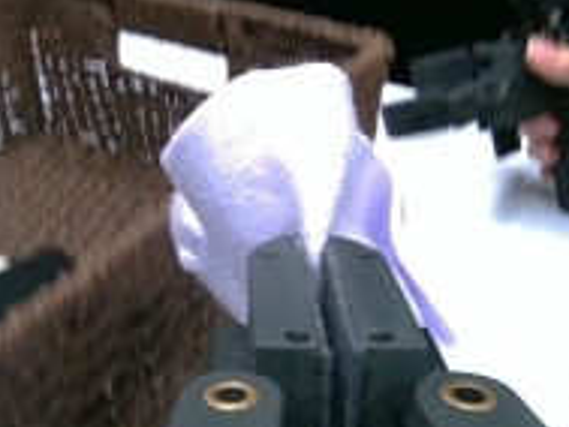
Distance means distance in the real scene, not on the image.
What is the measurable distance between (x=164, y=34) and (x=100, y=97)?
75 mm

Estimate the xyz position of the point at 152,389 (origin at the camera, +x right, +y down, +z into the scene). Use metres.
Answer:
(-0.046, 0.060, 0.218)

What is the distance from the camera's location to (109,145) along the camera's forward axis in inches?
17.56

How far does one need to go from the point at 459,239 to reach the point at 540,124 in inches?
3.24

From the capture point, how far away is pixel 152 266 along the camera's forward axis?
0.628 feet

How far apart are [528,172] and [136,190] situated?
10.80 inches

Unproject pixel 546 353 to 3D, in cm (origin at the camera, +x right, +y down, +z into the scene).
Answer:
(12.9, 7.0, 32.8)

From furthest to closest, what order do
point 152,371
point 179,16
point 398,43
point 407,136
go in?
point 398,43 → point 407,136 → point 179,16 → point 152,371

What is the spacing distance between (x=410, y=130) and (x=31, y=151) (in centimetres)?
25.2

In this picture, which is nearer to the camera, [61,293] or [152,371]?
[61,293]

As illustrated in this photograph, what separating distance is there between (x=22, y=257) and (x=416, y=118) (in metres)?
0.24

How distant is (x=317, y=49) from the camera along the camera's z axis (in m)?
0.34

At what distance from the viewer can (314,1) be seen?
4.679 feet

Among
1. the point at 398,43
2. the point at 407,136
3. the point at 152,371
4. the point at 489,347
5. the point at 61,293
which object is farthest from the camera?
the point at 398,43

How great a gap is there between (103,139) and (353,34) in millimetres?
203

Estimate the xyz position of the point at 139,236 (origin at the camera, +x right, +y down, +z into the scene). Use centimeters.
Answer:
(-4.1, 0.6, 18.2)

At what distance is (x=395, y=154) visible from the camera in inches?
19.32

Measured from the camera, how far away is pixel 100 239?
14.57 inches

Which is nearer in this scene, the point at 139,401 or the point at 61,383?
the point at 61,383

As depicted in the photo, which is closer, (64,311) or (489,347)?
(64,311)

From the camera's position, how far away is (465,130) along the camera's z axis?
20.69 inches

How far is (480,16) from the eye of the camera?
1.25 m

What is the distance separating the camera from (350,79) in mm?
294
